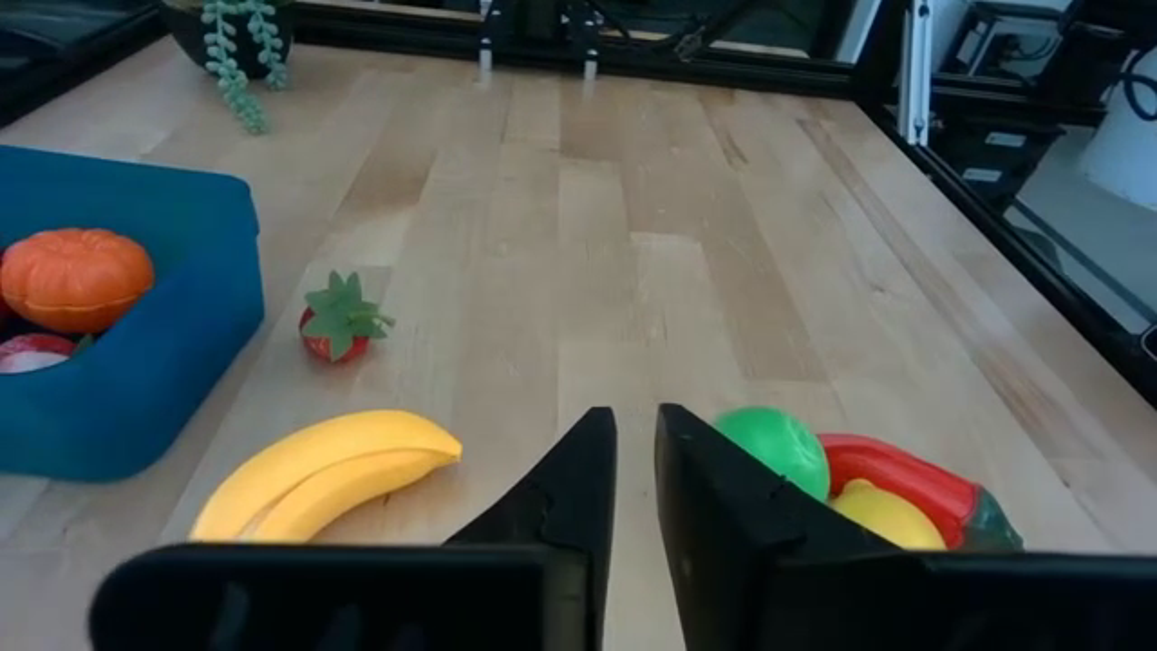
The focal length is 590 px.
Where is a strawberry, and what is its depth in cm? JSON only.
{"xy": [344, 322], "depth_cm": 25.9}
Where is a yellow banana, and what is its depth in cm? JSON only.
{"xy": [391, 436], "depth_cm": 20.5}
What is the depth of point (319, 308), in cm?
25.5
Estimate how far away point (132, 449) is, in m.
0.211
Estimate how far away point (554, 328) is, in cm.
30.6
